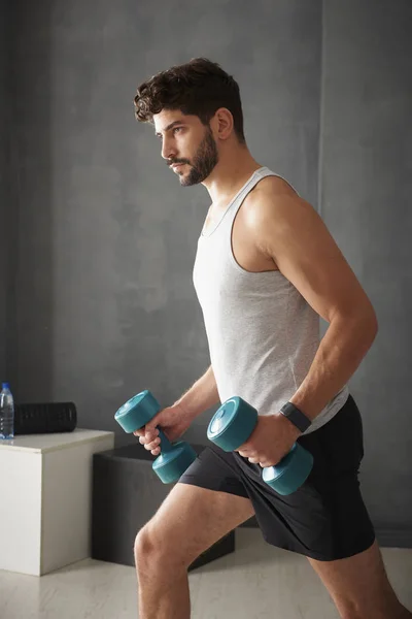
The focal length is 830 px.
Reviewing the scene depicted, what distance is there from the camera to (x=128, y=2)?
3.92 m

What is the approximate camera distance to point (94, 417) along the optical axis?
3.99 meters

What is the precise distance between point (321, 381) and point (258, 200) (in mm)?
389

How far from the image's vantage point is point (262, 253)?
1.63 meters

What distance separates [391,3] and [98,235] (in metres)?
1.66

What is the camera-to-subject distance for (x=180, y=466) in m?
1.95

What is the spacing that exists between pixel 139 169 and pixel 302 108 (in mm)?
810

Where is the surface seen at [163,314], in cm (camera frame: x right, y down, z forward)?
(-20, 2, 388)

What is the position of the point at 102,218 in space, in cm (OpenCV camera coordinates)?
(-49, -43, 398)

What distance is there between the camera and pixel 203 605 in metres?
2.81

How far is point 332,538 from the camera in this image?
164 cm

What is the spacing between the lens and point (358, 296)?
5.11 ft

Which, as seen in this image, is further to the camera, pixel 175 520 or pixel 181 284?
pixel 181 284

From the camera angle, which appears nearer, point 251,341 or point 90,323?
point 251,341

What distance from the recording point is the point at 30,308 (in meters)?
4.12

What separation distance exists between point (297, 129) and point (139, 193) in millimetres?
795

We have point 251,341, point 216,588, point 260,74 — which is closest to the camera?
point 251,341

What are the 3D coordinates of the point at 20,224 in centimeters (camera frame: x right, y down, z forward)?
(-92, -42, 413)

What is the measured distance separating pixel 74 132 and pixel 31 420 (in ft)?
4.77

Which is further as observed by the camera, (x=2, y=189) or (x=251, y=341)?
(x=2, y=189)

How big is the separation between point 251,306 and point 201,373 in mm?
2160

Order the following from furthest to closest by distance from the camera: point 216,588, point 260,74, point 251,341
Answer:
point 260,74 → point 216,588 → point 251,341

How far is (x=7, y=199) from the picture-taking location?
4.12 metres
